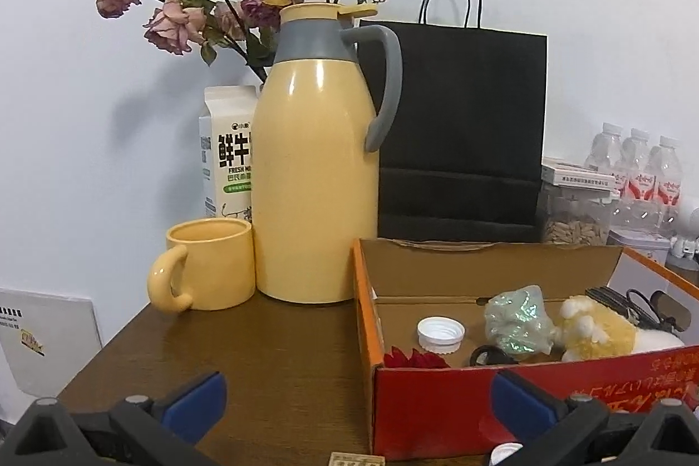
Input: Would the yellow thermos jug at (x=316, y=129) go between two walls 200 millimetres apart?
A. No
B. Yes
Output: B. Yes
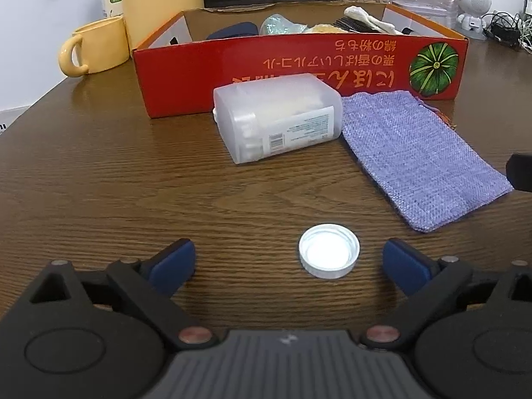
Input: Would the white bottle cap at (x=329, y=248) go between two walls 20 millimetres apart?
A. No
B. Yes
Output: A. No
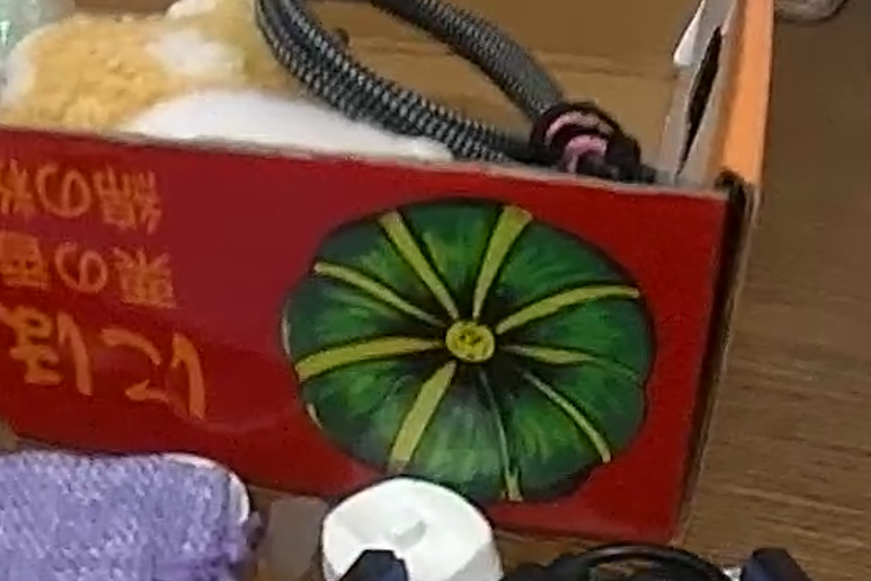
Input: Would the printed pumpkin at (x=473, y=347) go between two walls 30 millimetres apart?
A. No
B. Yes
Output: A. No
